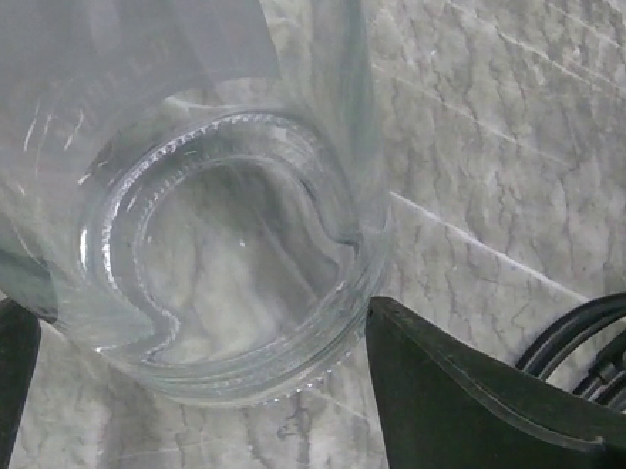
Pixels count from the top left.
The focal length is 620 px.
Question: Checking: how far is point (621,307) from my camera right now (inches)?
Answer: 9.5

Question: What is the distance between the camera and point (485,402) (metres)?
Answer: 0.087

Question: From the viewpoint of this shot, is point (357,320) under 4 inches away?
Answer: no

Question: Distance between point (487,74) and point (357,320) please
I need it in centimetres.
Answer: 10.3

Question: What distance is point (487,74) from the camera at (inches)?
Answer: 9.4

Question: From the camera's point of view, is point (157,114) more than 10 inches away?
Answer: no

